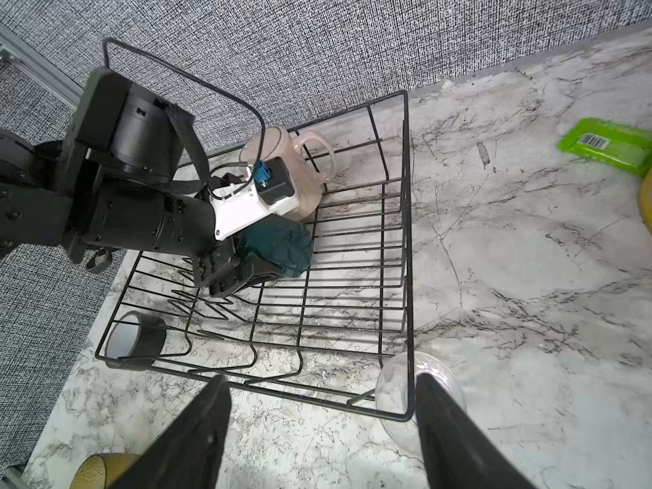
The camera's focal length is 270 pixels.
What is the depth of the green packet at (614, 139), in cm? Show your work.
Physical size ≈ 4.9 cm
Opposite edges: (607, 163), (619, 124)
Size in pixels = sqrt((619 - 607)^2 + (163 - 124)^2) = 41 px
Distance = focal length * physical size / size in pixels = 270 * 4.9 / 41 = 32.3 cm
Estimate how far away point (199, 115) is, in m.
0.678
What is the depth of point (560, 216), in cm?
31.2
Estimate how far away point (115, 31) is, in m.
0.564
